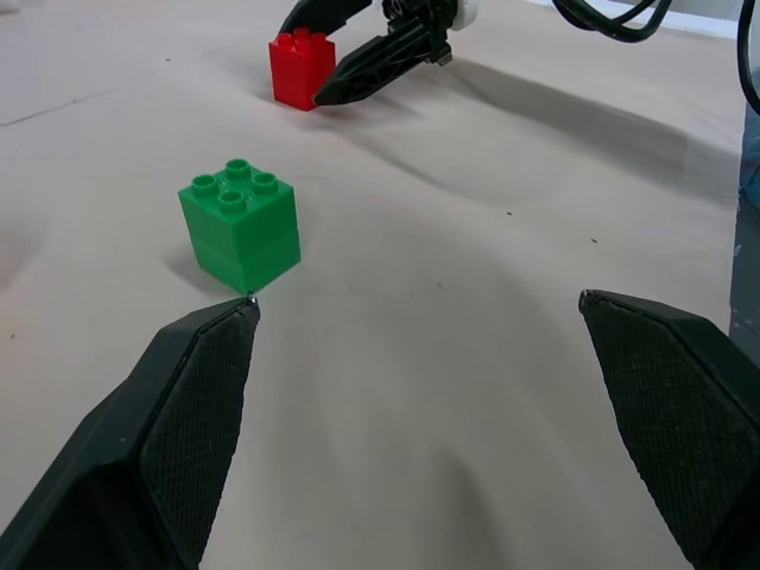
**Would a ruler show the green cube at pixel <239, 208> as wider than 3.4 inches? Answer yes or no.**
no

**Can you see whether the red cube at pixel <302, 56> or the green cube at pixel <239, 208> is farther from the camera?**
the red cube

